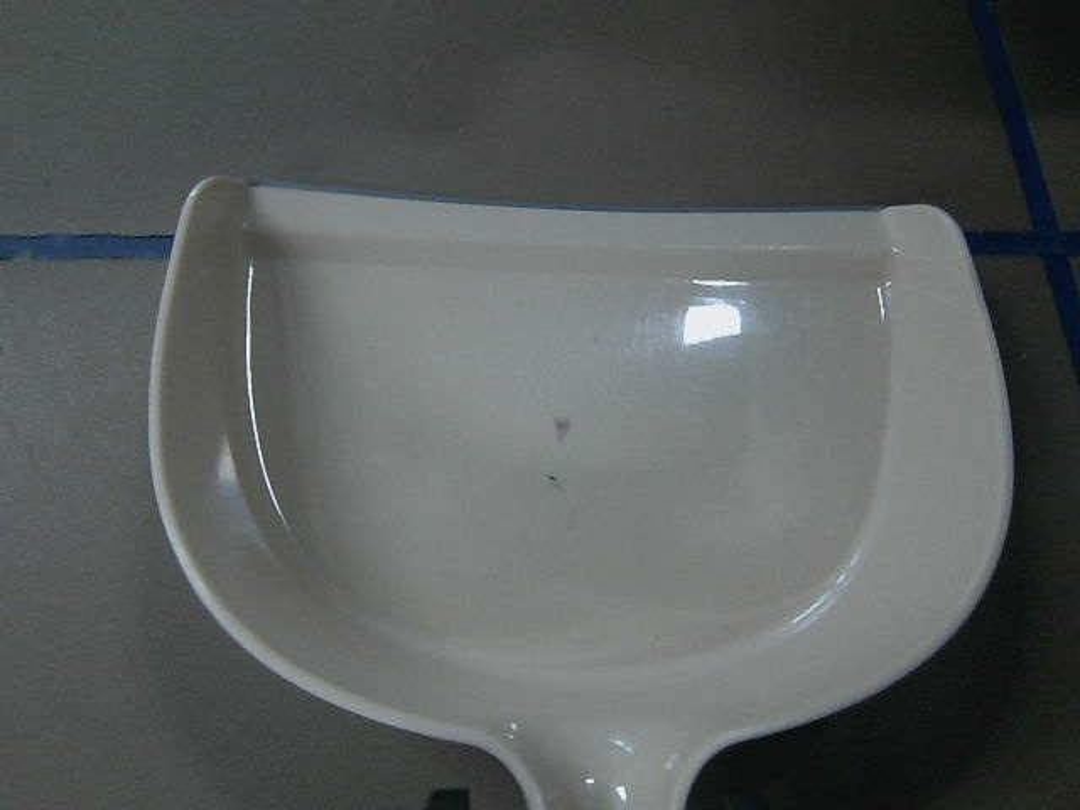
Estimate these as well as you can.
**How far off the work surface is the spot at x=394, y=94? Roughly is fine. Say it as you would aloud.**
zero centimetres

